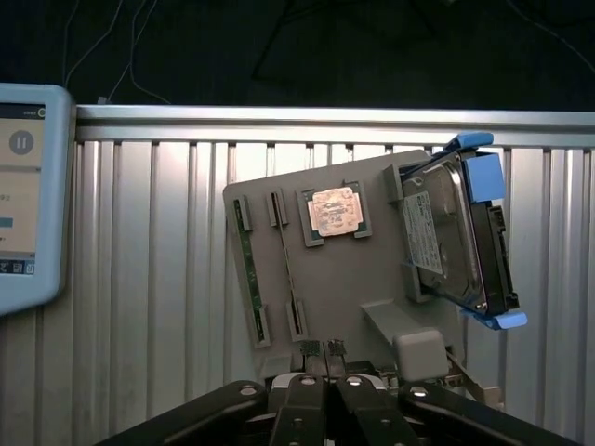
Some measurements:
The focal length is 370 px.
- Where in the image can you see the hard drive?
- (446, 238)
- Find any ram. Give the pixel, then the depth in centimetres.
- (246, 266), 34.3 centimeters
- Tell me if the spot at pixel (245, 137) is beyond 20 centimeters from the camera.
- yes
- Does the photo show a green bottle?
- no
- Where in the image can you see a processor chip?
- (335, 211)
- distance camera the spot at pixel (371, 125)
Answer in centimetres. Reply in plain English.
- The depth is 37.0 centimeters.
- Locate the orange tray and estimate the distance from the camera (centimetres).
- I can't see the orange tray here.
